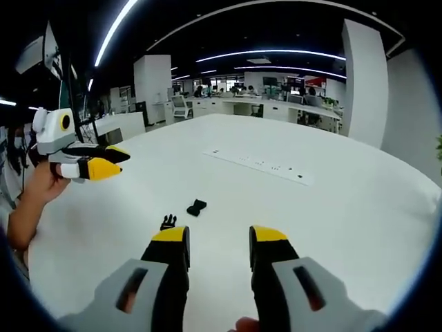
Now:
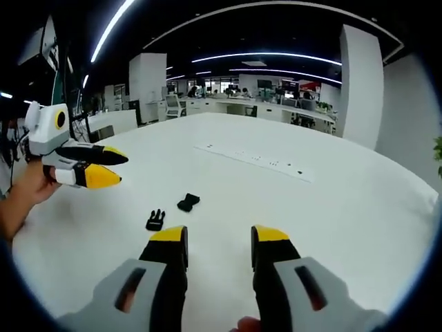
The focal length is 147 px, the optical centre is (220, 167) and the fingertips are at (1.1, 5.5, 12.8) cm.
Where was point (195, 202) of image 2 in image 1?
[202, 207]
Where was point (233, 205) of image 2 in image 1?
[236, 209]
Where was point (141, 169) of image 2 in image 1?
[149, 175]
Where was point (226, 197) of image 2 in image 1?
[230, 202]
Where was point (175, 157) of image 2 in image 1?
[183, 163]
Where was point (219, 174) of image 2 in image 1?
[224, 180]
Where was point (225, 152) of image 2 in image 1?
[230, 157]
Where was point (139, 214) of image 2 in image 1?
[148, 220]
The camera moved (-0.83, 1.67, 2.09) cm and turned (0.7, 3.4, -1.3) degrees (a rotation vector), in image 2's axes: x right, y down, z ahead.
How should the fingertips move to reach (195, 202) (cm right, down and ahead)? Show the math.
Match in image 1: (202, 207)
Lens distortion: small
With the camera's turn undone = (202, 207) rotated by (-0.7, -3.4, 1.3) degrees = (192, 209)
Disparity in y = 209 - 202 = 7 px, too small to triangulate
Estimated depth: about 20.6 cm
Right of the camera: about -3.6 cm
Down from the camera: about 5.1 cm
Offset = (right, down, depth) - fingertips = (-3.6, 5.1, 20.6) - (1.1, 5.5, 12.8) = (-4.7, -0.4, 7.8) cm
If I closed now, would that point be between the fingertips? no
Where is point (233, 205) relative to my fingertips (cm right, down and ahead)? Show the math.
Match in image 1: (236, 209)
Lens distortion: small
With the camera's turn undone = (236, 209) rotated by (-0.7, -3.4, 1.3) degrees = (226, 211)
Disparity in x = 226 - 233 = -7 px, too small to triangulate
Estimated depth: about 20.9 cm
Right of the camera = (x - centre x) * depth / focal length = (233 - 220) * 20.9 / 147 = 1.8 cm
Down from the camera = (y - centre y) * depth / focal length = (205 - 167) * 20.9 / 147 = 5.4 cm
Offset = (right, down, depth) - fingertips = (1.8, 5.4, 20.9) - (1.1, 5.5, 12.8) = (0.7, -0.1, 8.1) cm
If I closed now, would that point be between the fingertips? no
